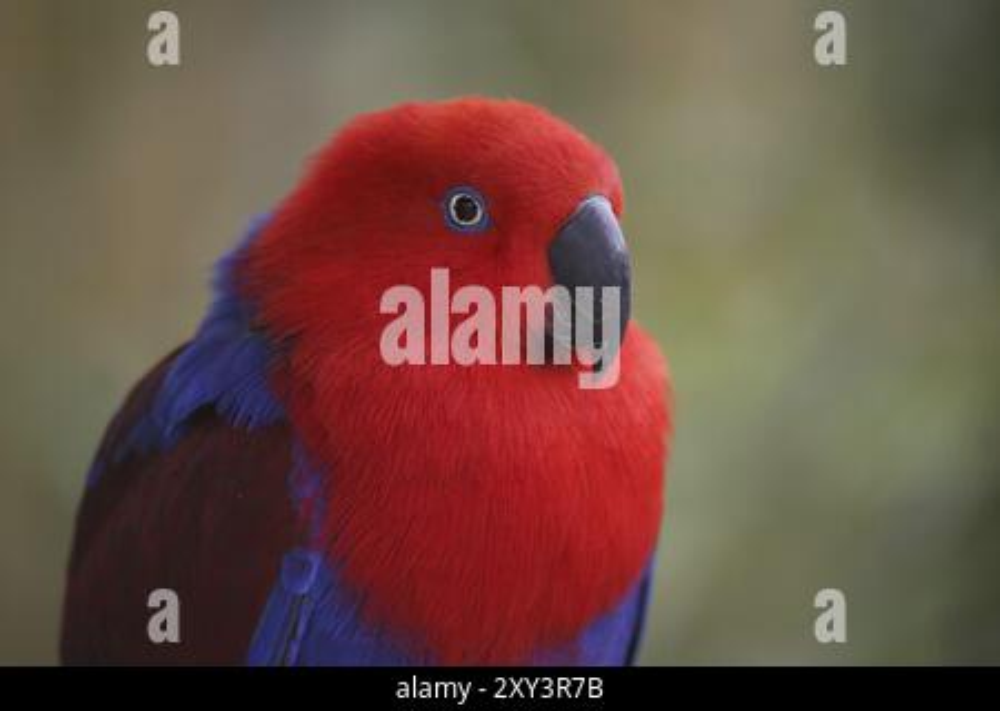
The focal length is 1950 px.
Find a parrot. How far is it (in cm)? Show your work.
Pixel: (376, 443)
Edges: (158, 661), (621, 181)
Apparent span = √((621 − 158)² + (661 − 181)²) = 667 px
Physical span ≈ 12.6 cm
Depth = focal length × physical span ÷ apparent span = 1950 × 12.6 ÷ 667 = 36.8 cm
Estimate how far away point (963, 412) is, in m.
0.49
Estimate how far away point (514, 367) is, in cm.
36.7
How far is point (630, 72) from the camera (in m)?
0.51
